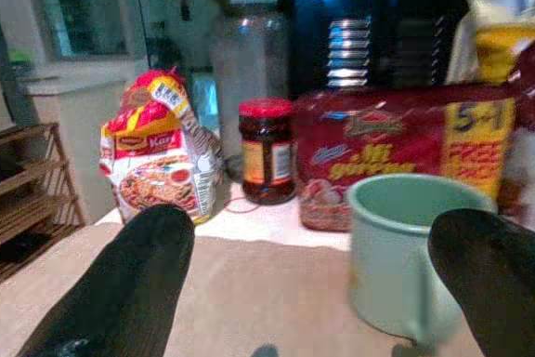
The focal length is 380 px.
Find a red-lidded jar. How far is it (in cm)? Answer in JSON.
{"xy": [266, 127], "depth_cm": 37.6}
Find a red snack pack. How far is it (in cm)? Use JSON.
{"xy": [449, 130], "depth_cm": 29.7}
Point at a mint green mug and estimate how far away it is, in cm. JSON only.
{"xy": [397, 292], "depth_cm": 21.7}
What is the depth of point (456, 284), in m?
0.09
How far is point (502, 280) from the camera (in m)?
0.07
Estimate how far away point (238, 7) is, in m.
0.40
